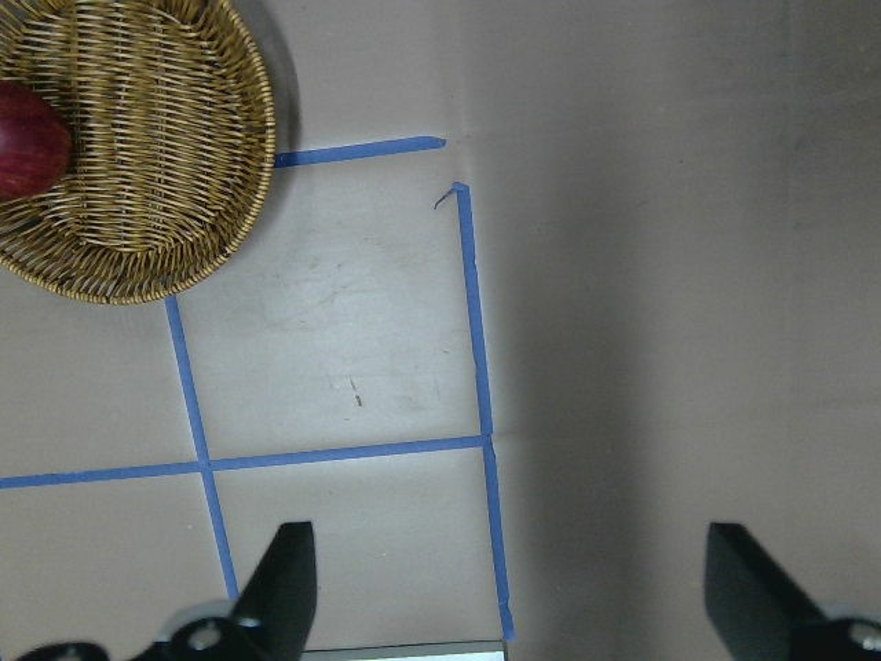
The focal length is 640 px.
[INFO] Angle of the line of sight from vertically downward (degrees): 13
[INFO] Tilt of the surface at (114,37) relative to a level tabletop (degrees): 2
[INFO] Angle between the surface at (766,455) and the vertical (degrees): 90
